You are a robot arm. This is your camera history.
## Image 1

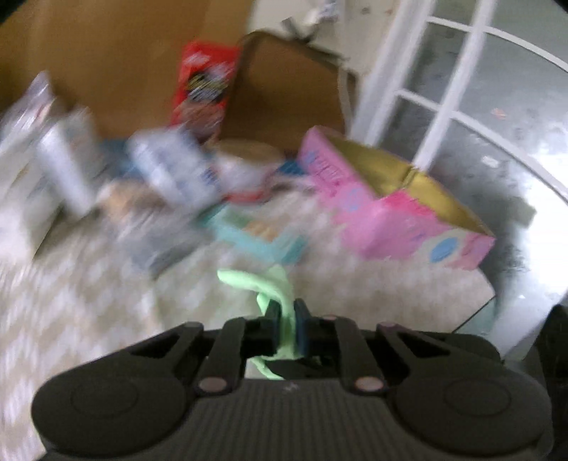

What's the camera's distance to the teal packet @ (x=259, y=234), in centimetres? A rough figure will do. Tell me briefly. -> 27 cm.
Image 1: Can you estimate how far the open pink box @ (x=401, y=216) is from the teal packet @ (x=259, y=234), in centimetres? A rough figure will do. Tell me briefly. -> Best guess: 16 cm.
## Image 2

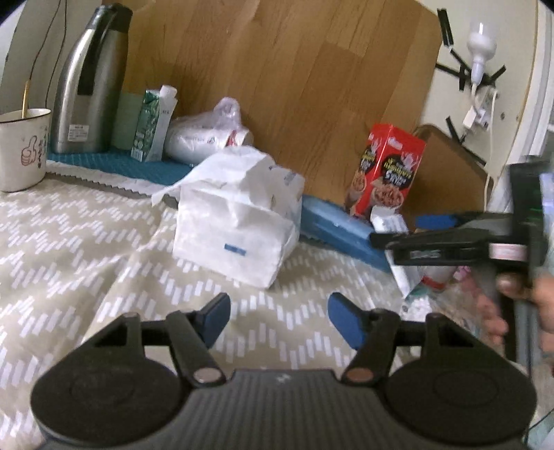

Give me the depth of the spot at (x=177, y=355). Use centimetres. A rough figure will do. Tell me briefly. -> Its depth is about 7 cm.
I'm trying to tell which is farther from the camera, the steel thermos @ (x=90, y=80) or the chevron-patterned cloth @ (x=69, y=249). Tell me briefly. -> That would be the steel thermos.
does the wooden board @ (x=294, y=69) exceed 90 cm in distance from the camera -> no
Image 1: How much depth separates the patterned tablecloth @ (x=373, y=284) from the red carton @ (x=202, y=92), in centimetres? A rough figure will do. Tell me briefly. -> Something like 8 cm.
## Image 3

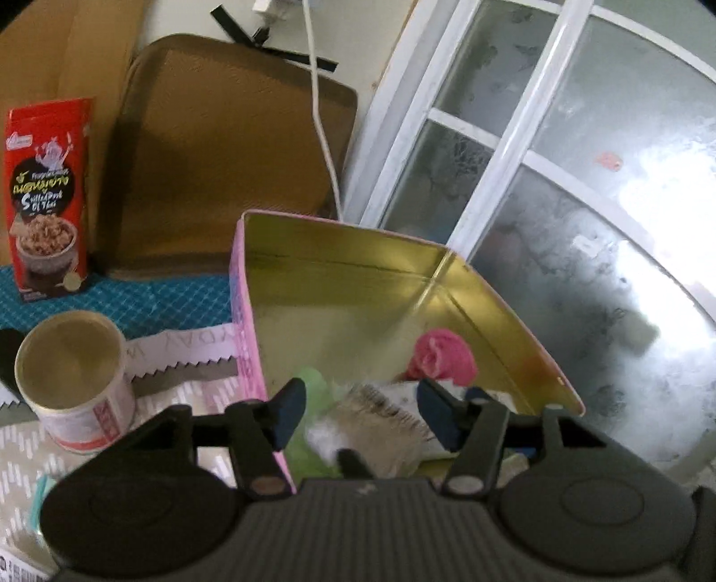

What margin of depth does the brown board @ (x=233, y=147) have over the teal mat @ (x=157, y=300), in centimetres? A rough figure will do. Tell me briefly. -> Roughly 10 cm farther from the camera.
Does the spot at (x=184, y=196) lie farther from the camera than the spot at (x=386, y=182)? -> no
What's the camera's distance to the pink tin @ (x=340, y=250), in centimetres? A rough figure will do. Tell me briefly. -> 41 cm, roughly.
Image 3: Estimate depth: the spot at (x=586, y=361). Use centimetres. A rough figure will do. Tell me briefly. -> Its depth is about 38 cm.
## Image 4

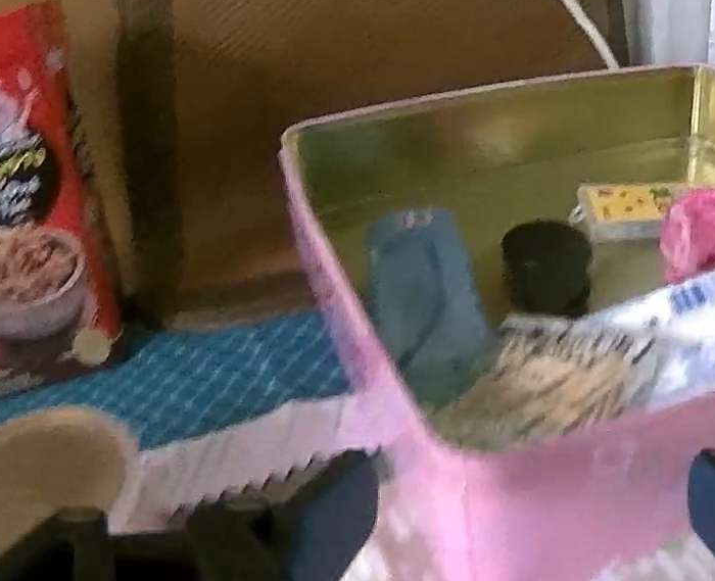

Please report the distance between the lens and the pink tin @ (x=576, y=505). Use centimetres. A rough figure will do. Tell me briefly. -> The camera is 20 cm from the pink tin @ (x=576, y=505).
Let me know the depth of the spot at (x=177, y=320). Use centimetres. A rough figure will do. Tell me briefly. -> About 42 cm.
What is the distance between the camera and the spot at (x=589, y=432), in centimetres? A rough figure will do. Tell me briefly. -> Close to 19 cm.
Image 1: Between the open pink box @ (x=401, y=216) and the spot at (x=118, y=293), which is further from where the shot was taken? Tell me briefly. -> The more distant is the open pink box @ (x=401, y=216).
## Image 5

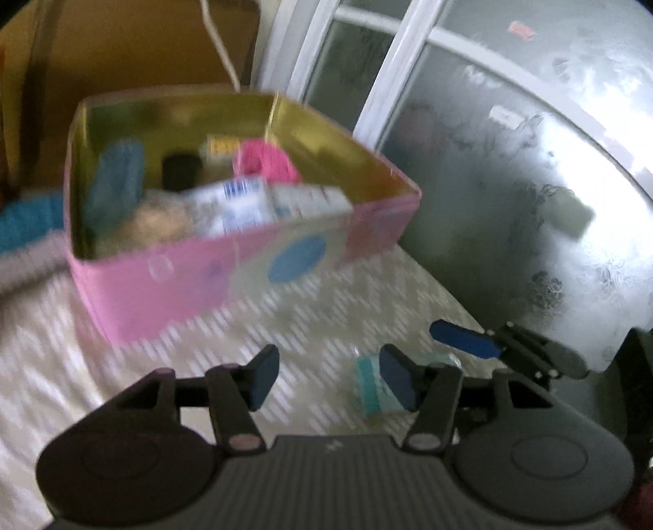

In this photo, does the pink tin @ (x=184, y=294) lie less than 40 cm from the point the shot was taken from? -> yes
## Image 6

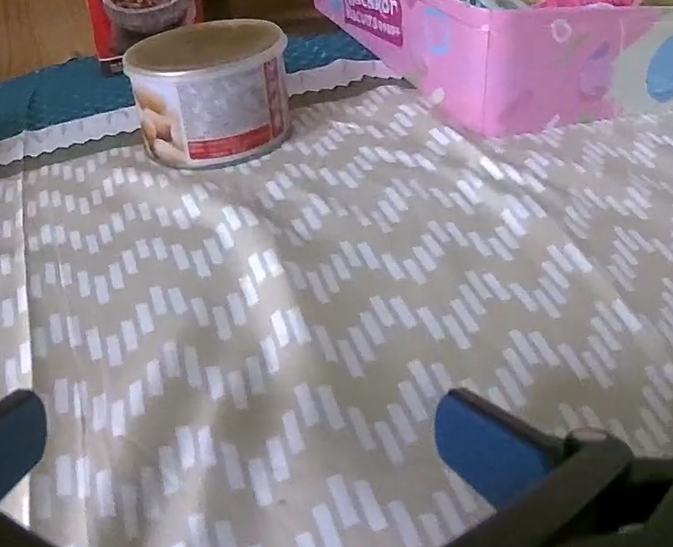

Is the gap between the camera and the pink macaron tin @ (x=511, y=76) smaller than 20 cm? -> no
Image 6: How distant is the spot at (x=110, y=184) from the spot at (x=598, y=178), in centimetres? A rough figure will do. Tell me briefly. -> The distance is about 25 cm.
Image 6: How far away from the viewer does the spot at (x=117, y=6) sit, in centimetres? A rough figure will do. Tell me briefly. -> Looks like 41 cm.
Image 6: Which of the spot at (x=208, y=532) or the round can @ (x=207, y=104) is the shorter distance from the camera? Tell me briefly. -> The spot at (x=208, y=532), by the look of it.
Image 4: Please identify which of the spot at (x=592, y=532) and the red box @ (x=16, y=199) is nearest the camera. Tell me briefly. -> The spot at (x=592, y=532) is nearer.
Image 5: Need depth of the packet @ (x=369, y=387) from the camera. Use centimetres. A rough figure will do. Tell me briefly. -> I'd estimate 19 cm.
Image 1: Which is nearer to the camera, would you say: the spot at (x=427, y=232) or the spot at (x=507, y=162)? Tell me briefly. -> The spot at (x=427, y=232) is closest.
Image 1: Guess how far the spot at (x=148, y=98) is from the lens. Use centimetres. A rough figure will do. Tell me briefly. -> It's 40 cm away.
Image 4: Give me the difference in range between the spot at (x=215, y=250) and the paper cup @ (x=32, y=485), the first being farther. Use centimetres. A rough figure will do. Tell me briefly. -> 26 cm.
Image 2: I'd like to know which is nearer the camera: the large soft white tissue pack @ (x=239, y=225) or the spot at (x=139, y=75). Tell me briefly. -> Looks like the large soft white tissue pack @ (x=239, y=225).
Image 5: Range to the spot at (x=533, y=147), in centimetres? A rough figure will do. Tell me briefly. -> Roughly 26 cm.
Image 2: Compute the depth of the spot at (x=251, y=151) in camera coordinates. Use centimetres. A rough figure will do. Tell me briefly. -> Somewhere near 28 cm.
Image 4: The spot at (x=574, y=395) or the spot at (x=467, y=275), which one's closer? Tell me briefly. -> It's the spot at (x=574, y=395).
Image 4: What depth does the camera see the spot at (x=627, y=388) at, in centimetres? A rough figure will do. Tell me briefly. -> Somewhere near 25 cm.
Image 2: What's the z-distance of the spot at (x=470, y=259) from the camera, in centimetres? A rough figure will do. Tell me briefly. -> The depth is 17 cm.
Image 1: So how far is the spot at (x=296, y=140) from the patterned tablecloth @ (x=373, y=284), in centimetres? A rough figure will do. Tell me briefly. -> My estimate is 46 cm.
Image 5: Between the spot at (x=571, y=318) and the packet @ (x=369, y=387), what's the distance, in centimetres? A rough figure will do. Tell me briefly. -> Just about 30 cm.
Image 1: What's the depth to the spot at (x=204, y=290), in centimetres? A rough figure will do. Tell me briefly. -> The depth is 20 cm.
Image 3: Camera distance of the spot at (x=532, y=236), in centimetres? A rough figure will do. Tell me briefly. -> It's roughly 40 cm from the lens.
